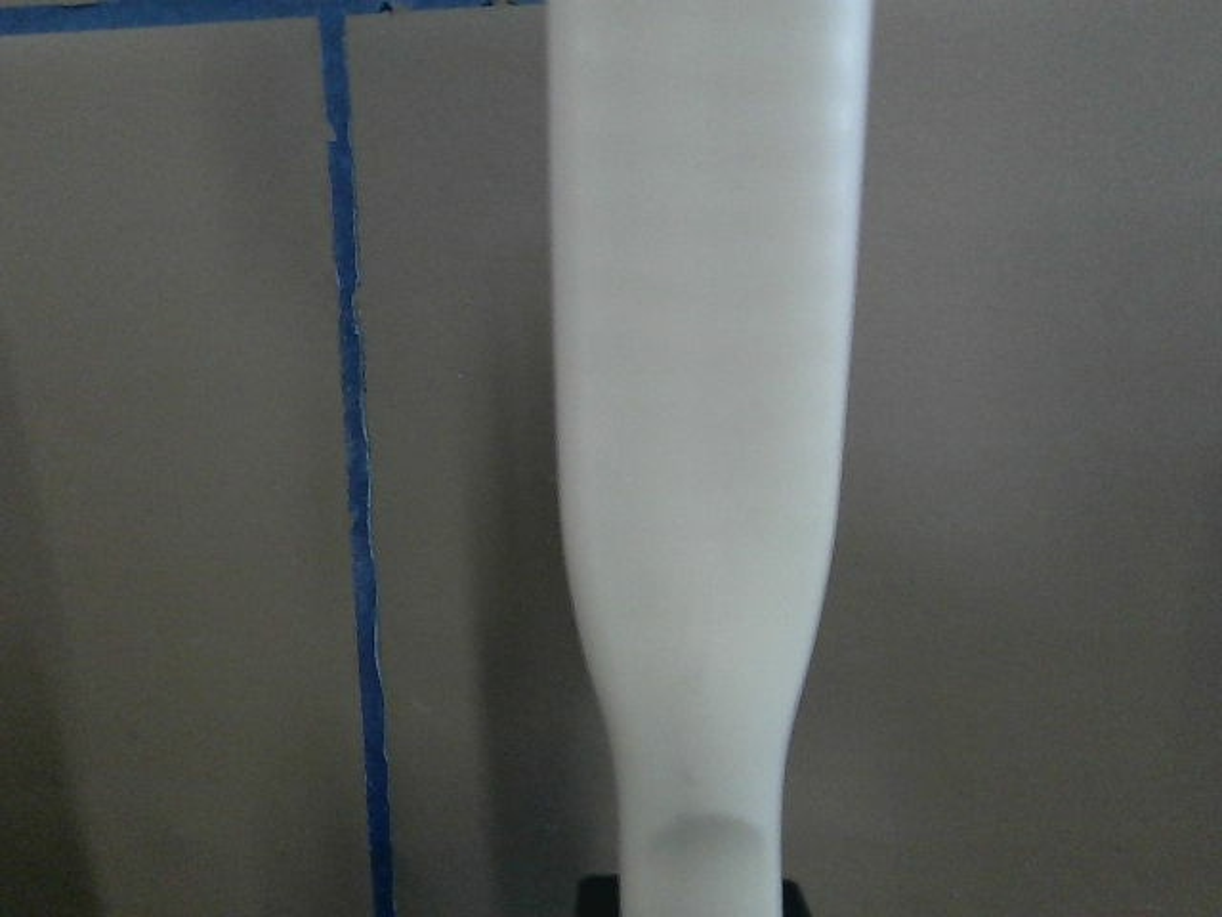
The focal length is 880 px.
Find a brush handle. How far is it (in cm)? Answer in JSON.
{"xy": [711, 115], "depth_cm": 11.1}
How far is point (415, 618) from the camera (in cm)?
35.0
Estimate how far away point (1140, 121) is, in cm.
29.5
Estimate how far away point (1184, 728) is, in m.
0.329
